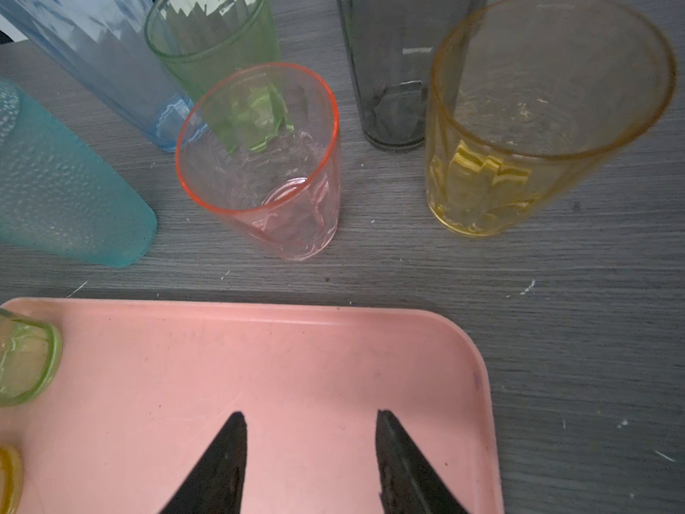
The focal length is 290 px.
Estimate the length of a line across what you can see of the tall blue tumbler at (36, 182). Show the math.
Real size ~ 7.4 cm
Edge pixels: (18, 244), (55, 118)
Size in the image = sqrt((55 - 18)**2 + (244 - 118)**2) = 131 px
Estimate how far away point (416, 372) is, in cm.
16.8
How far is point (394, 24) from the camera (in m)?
0.138
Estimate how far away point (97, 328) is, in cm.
22.8
